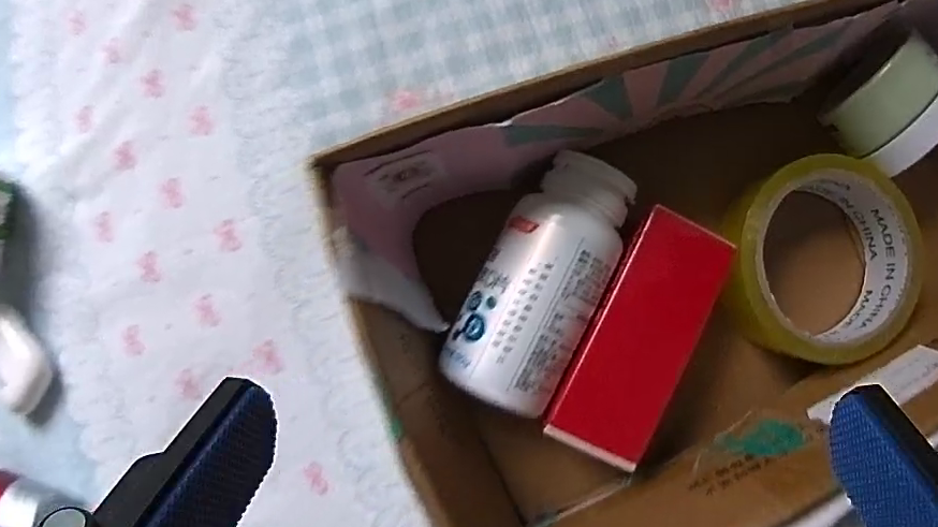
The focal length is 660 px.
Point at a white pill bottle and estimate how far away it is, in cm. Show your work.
Position in the image: (535, 294)
Edge pixels: (480, 401), (606, 164)
Apparent span = √((606 − 480)² + (401 − 164)²) = 268 px
Actual span ≈ 10.7 cm
Depth = focal length × actual span ÷ apparent span = 660 × 10.7 ÷ 268 = 26.4 cm
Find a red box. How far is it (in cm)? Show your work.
Position in the image: (642, 332)
Edge pixels: (587, 452), (700, 225)
Apparent span = √((700 − 587)² + (452 − 225)²) = 254 px
Actual span ≈ 10.4 cm
Depth = focal length × actual span ÷ apparent span = 660 × 10.4 ÷ 254 = 27.0 cm
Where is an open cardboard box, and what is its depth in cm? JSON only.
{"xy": [770, 477], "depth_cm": 22.4}
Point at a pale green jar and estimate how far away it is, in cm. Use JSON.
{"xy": [894, 102], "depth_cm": 26.7}
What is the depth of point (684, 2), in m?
0.33
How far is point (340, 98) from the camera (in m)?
0.31
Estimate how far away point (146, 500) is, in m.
0.07
